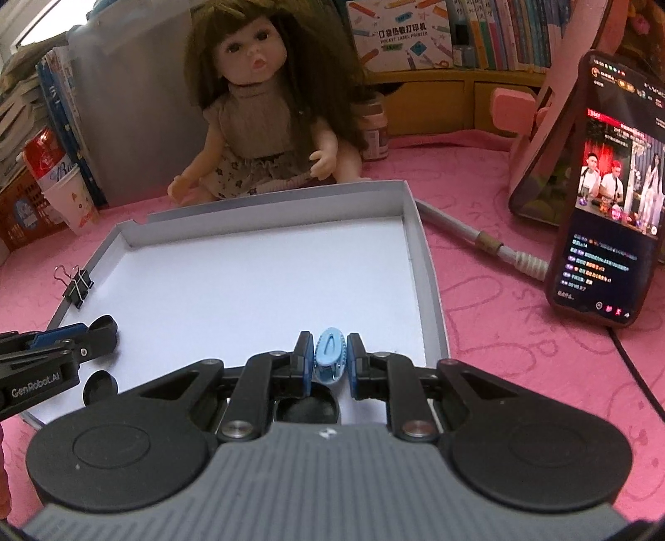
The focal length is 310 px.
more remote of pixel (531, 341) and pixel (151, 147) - pixel (151, 147)
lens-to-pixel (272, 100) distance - 26.7 cm
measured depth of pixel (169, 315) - 21.8 cm
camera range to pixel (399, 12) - 25.9 cm
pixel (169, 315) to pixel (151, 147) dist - 28.7 cm
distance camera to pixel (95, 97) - 31.3 cm
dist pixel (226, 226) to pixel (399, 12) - 30.6 cm
